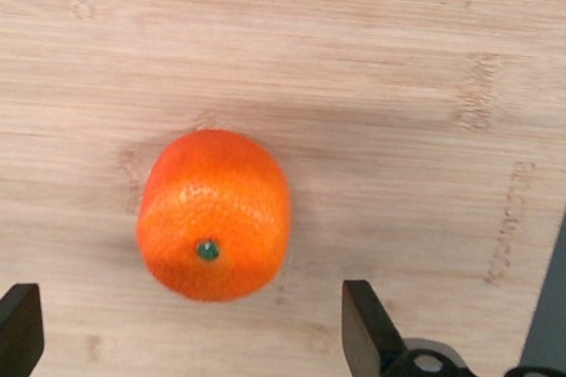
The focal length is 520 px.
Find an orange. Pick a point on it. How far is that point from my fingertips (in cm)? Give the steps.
Where the fingertips would meet: at (193, 315), depth ≈ 16.4 cm
Orange: at (215, 211), depth ≈ 19.6 cm
Ahead = object depth - fingertip depth = 19.6 - 16.4 = 3.2 cm
Right of the fingertips ≈ 0.6 cm
Down from the fingertips ≈ -2.8 cm
Straight-line distance = √(ahead² + right² + down²) = √(3.2² + 0.6² + (-2.8)²) = 4.3 cm
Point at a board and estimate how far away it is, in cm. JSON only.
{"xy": [418, 97], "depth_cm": 23.5}
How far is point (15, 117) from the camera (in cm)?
24.3
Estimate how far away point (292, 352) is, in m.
0.277
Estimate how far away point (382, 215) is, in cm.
25.2
